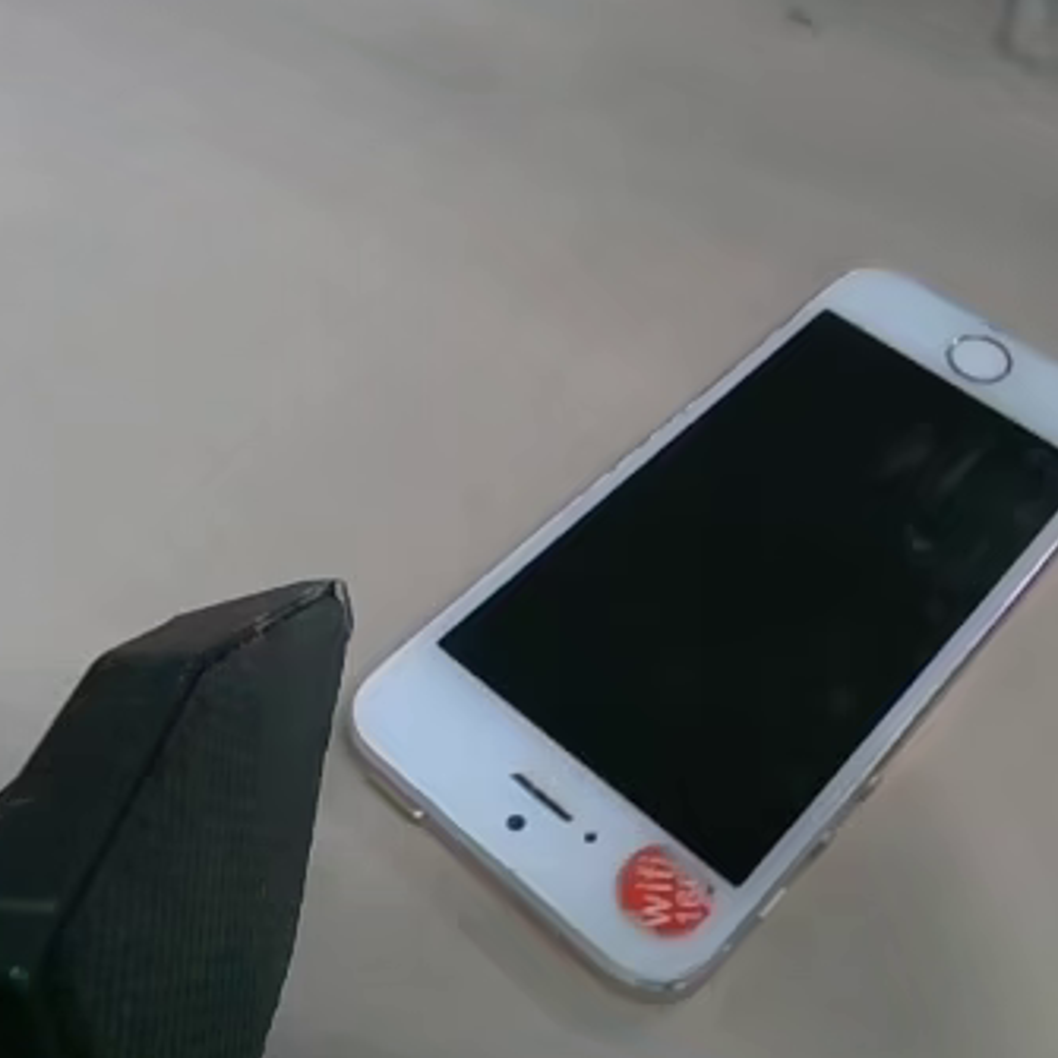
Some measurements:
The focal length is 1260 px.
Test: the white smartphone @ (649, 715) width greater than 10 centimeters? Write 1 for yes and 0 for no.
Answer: 0
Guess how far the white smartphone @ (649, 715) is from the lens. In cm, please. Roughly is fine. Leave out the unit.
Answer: 15
